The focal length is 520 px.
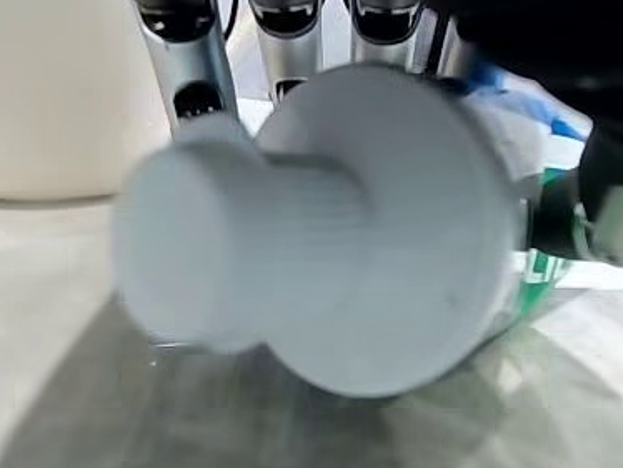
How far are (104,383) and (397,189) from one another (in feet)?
0.320

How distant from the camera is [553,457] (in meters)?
0.141

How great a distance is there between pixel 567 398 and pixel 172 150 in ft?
0.447

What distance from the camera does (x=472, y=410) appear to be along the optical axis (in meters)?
0.148

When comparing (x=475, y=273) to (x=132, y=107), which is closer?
(x=475, y=273)

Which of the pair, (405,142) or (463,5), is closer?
(463,5)

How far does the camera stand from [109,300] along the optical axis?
0.580ft

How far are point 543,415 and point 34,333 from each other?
0.148 m

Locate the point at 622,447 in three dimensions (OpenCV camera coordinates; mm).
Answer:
(87, 60, 146)

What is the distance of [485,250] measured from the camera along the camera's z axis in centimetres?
9.3

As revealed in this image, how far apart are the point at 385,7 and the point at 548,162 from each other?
5.6 centimetres

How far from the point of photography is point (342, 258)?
98 mm

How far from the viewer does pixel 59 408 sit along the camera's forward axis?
0.137 m

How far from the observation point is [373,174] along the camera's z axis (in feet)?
0.321

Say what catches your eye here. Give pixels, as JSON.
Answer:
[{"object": "white cap", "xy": [304, 245]}]

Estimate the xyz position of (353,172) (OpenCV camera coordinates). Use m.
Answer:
(0.008, -0.012, 0.099)

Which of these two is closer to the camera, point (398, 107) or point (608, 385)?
point (398, 107)

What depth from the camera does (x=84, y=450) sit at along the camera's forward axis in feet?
0.418
